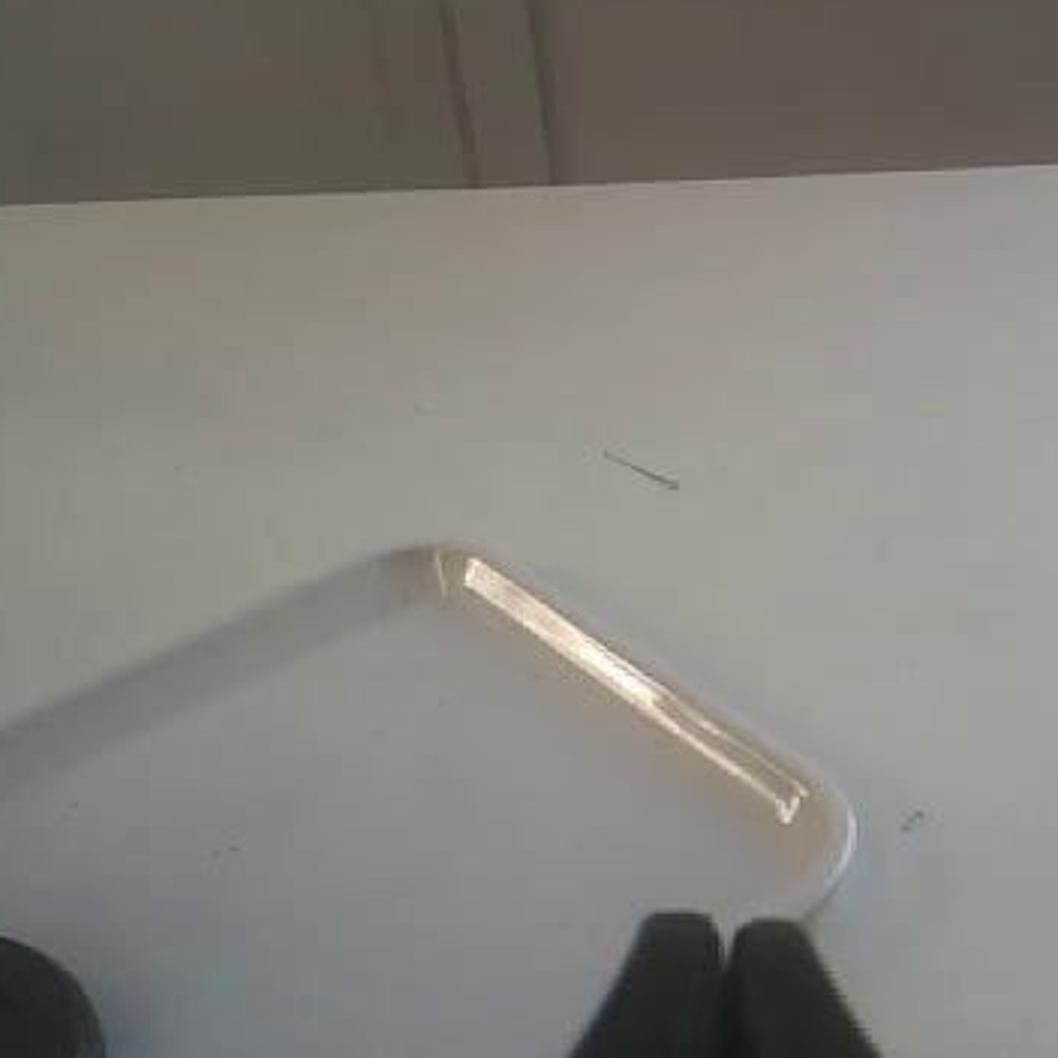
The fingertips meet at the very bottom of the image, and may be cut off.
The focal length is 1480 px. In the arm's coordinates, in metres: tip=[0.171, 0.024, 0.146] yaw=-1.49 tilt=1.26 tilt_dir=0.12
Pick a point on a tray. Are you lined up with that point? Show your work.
Tray: at (515, 746)
Where the gripper would land, going straight down: below the image
Gap right in the image ~ -0.068 m
Gap up in the image ~ 0.202 m
Image right, in the arm's axes = (cos(yaw), sin(yaw)) = (cos(-1.49), sin(-1.49)) = (0.081, -0.997)
Image up, in the arm's axes = (-sin(yaw), cos(yaw)) = (0.997, 0.081)
Move = gap right * image right + gap up * image up = -0.068 * (0.081, -0.997) + 0.202 * (0.997, 0.081) = (0.196, 0.084) m
Target = tip + move = (0.171, 0.024) + (0.196, 0.084) = (0.367, 0.108) m
Distance to move = sqrt(0.196**2 + 0.084**2) = 0.213 m
Lined up (within 0.02 m)? 0.213 >= 0.02, so no
